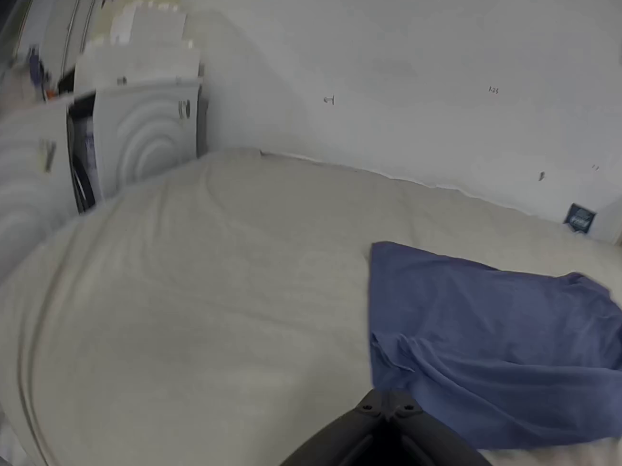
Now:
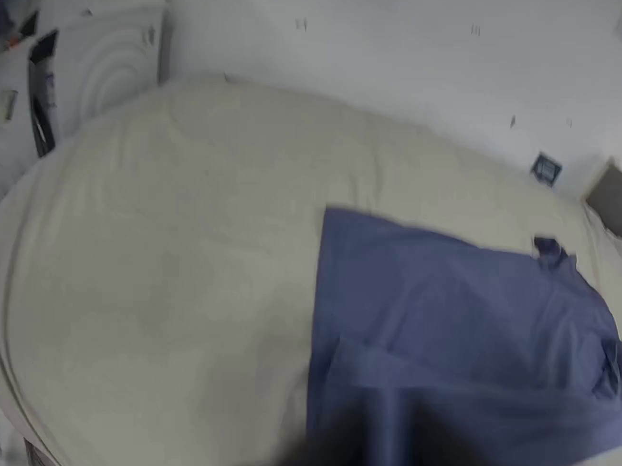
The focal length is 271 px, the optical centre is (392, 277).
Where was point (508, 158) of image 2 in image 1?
[541, 213]
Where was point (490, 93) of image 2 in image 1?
[516, 149]
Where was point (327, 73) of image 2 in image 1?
[358, 144]
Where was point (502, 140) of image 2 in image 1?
[533, 196]
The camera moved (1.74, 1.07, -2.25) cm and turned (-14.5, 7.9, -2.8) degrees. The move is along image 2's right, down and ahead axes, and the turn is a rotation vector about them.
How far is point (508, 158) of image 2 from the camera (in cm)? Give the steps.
Match in image 1: (541, 213)
Lens distortion: too large to triangulate
Depth ≈ 115.8 cm
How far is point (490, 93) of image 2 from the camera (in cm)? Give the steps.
Match in image 1: (516, 149)
Lens distortion: too large to triangulate
Depth ≈ 93.3 cm
